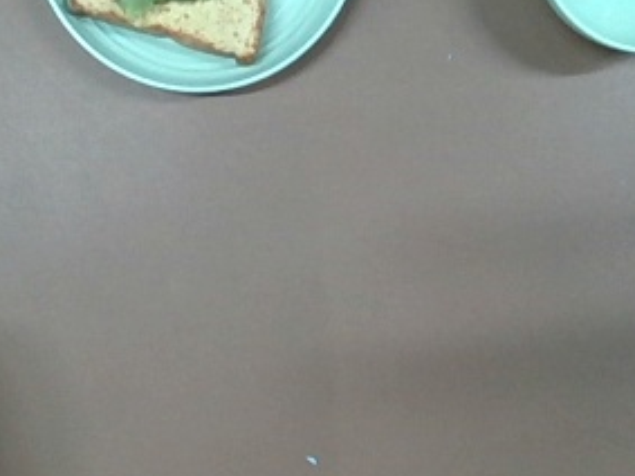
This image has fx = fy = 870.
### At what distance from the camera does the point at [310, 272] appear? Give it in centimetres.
The depth is 56.0 centimetres.

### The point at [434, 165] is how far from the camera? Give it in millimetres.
Somewhere near 559 millimetres.

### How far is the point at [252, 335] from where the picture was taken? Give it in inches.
Looks like 22.1 inches.

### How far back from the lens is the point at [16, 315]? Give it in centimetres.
That's 55.4 centimetres.

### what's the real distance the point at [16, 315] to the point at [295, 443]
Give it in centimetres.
Estimated: 20.0 centimetres.

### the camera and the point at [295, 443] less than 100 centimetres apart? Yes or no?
Yes.

